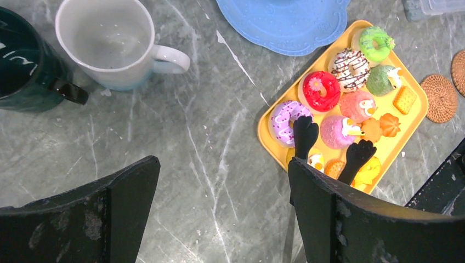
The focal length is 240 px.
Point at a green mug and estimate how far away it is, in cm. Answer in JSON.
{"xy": [22, 66], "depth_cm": 27.5}
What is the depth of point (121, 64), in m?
0.306
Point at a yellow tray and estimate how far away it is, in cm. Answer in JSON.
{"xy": [414, 118], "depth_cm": 44.0}
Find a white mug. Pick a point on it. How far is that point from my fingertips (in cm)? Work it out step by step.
Where the fingertips would meet: pixel (222, 160), depth ≈ 14.9 cm
White mug: pixel (104, 41), depth ≈ 29.3 cm
Ahead = object depth - fingertip depth = 29.3 - 14.9 = 14.4 cm
Right of the fingertips ≈ -15.3 cm
Down from the fingertips ≈ -13.1 cm
Straight-line distance = √(ahead² + right² + down²) = √(14.4² + (-15.3)² + (-13.1)²) = 24.8 cm
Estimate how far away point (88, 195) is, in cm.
8.2
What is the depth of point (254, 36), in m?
0.361
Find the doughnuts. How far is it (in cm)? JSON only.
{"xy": [321, 90], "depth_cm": 37.5}
